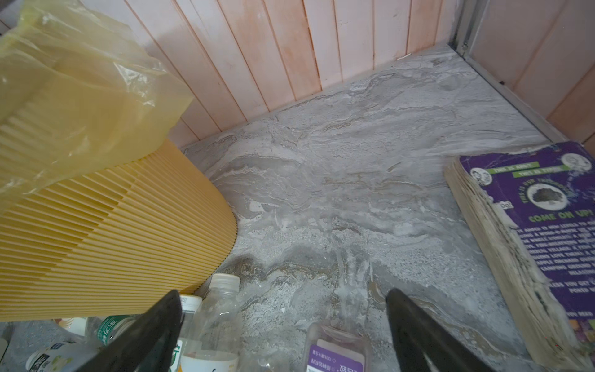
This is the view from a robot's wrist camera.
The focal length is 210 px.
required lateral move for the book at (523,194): Right
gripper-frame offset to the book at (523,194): 0.266 m right, 0.025 m down and 0.132 m forward
